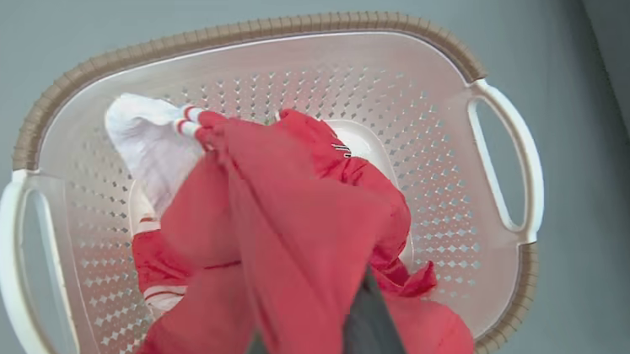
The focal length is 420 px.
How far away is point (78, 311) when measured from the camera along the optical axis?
23.7 cm

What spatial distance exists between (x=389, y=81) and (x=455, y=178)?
0.303 ft

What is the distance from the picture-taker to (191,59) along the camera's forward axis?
0.26 m

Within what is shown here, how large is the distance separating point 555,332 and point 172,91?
1.436 feet

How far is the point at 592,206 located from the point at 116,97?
1.602 ft

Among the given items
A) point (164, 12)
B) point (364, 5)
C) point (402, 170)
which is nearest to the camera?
point (402, 170)

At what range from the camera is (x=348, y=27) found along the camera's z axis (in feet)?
0.90

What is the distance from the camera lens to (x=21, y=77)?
1.243 ft

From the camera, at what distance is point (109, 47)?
0.40 metres

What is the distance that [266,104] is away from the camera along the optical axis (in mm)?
344

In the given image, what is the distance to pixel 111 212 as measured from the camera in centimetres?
32.1

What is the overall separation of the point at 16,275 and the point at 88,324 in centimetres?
6.3

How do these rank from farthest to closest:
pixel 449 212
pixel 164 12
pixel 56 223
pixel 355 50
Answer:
1. pixel 164 12
2. pixel 449 212
3. pixel 355 50
4. pixel 56 223

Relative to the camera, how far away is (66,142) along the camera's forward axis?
0.25m

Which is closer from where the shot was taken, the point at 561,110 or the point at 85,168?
the point at 85,168

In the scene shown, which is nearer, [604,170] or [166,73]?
[166,73]

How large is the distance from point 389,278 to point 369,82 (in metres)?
0.16

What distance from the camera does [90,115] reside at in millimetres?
261

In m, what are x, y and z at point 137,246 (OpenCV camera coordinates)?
(-0.143, 0.056, 0.334)

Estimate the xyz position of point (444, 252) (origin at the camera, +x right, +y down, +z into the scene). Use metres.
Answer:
(0.108, 0.063, 0.337)

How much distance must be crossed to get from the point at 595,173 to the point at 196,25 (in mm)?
469

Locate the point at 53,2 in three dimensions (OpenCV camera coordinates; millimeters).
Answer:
(-244, -163, 397)

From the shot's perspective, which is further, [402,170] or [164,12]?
[164,12]
